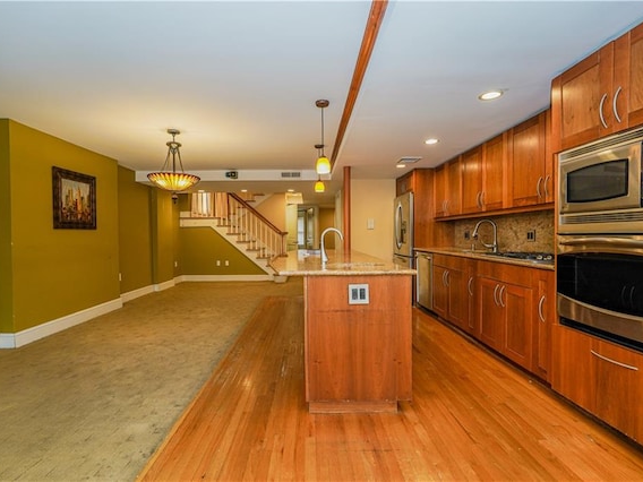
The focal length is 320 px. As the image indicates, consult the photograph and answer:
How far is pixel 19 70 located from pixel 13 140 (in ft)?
4.73

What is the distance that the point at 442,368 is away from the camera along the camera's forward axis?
2653 mm

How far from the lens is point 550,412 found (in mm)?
2019

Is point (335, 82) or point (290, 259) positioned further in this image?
point (290, 259)

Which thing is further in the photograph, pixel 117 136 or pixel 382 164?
pixel 382 164

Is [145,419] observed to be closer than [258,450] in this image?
No

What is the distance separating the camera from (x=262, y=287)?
6850 mm

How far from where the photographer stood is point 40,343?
3.29 metres

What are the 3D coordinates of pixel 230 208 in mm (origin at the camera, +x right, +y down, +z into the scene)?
(-2329, -818, 7926)

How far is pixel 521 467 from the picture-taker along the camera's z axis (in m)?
1.54

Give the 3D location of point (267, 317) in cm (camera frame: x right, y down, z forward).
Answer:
(-74, 104, 427)

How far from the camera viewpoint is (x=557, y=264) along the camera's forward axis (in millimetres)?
2138

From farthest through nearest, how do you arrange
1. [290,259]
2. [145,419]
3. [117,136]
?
[117,136]
[290,259]
[145,419]

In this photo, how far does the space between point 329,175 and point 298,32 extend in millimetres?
3591

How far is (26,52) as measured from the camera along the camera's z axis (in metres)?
1.96

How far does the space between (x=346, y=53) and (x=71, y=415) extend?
2.92 meters

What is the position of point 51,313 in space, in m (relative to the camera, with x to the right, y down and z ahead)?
(-3.21, 0.87, 3.62)

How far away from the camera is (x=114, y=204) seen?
4727 millimetres

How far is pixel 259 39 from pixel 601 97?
1992 mm

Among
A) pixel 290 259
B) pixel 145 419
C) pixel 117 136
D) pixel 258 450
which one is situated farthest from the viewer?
pixel 117 136

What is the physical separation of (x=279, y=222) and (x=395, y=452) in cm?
821

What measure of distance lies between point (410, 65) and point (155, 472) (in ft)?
8.68

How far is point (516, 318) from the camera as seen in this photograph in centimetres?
258
